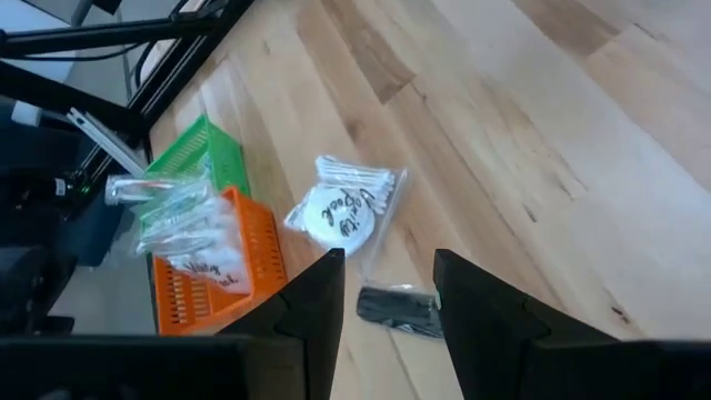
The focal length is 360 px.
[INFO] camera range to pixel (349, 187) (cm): 31.4
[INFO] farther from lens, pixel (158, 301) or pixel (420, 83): pixel (158, 301)
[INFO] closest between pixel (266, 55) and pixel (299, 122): pixel (299, 122)
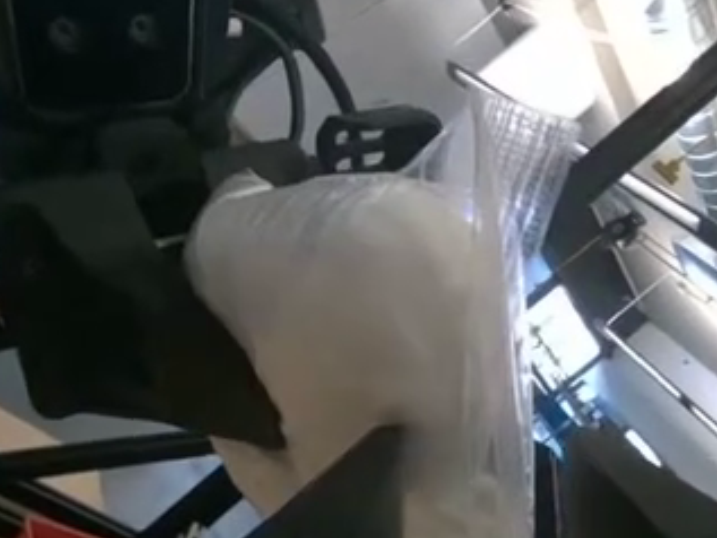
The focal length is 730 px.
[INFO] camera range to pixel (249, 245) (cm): 13.7
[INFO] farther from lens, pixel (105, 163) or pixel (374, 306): pixel (105, 163)
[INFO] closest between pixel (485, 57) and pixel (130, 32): pixel (130, 32)
